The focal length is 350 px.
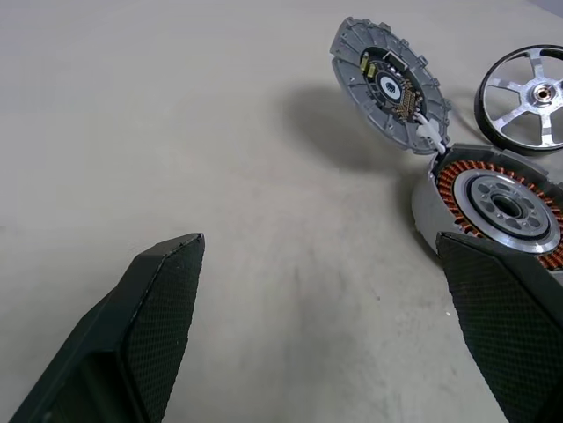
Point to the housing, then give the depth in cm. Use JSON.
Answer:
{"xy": [497, 206], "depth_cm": 16.0}

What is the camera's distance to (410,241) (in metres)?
0.15

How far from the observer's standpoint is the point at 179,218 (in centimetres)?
13.5

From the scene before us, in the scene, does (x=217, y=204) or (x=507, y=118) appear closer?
(x=217, y=204)

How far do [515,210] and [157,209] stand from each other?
154mm

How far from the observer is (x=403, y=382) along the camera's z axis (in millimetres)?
115

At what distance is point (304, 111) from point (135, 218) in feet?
0.35

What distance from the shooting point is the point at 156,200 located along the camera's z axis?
0.14m

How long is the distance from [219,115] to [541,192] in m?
0.16

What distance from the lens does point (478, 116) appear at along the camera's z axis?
0.22m

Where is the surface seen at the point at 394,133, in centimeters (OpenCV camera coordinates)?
(4.6, -3.3, 14.3)

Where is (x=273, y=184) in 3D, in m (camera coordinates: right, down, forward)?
(-0.004, -0.013, 0.157)

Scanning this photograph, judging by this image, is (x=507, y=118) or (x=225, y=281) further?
(x=507, y=118)

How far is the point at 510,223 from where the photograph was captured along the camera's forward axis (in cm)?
14.8

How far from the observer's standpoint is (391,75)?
16.9cm

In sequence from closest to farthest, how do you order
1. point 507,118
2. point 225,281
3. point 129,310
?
point 129,310
point 225,281
point 507,118

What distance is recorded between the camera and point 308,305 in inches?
4.97

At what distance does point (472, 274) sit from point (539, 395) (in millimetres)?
27
